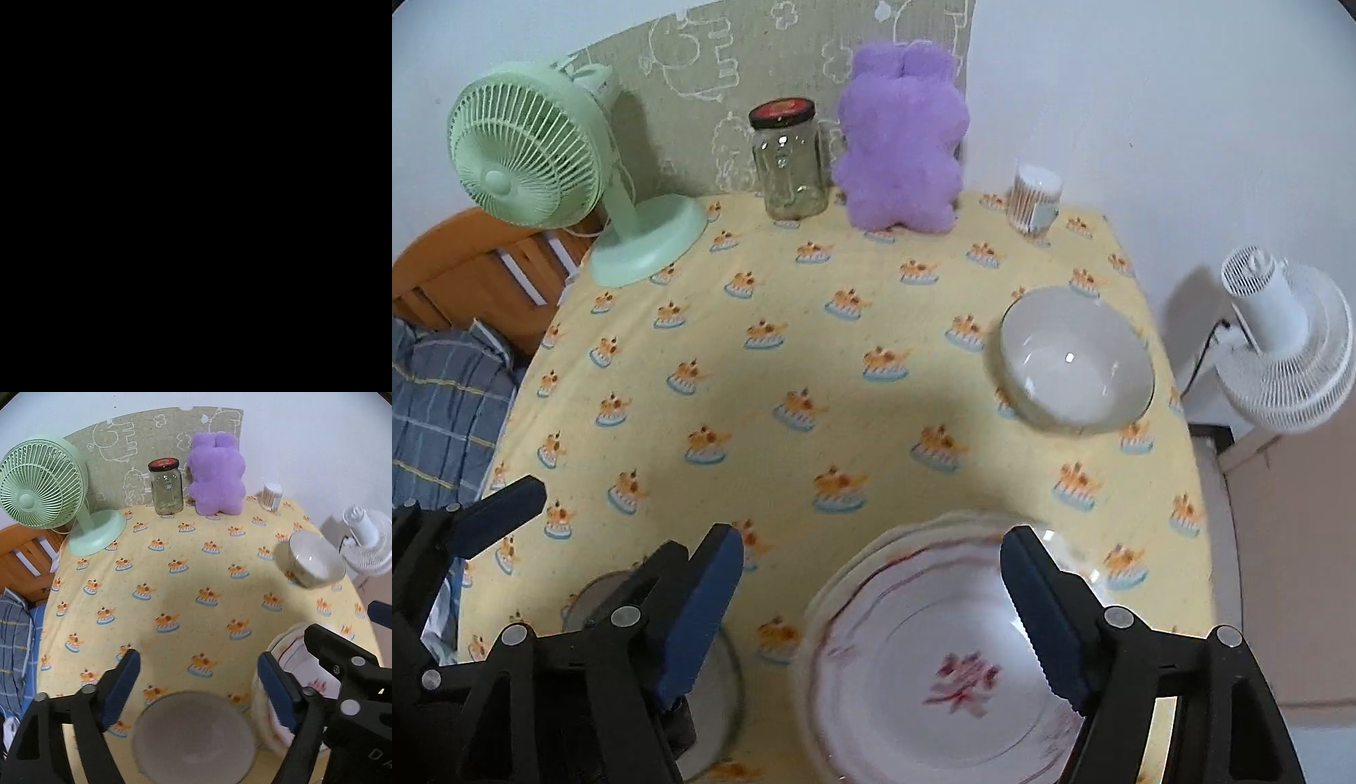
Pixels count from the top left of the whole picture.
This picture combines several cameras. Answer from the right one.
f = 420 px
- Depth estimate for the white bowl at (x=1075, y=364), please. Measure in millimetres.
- 323 mm
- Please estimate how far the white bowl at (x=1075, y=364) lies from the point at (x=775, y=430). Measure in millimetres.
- 253 mm
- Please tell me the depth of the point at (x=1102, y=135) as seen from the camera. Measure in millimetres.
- 402 mm
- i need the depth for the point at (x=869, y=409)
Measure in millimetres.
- 334 mm
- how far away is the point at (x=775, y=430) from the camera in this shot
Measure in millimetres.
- 327 mm
